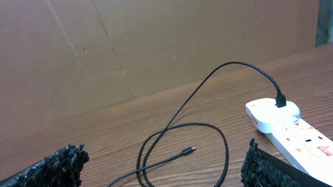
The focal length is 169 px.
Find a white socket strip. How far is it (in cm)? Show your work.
Location: (291, 129)
Opposite edges: (281, 153), (309, 124)
Apparent size = sqrt((309 - 281)**2 + (153 - 124)**2) = 40 px
Real size ~ 6.7 cm
Distance from the camera = focal length * real size / apparent size = 169 * 6.7 / 40 = 28.3 cm
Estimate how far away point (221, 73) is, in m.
0.618
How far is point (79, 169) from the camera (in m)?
0.092
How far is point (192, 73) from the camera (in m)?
0.627
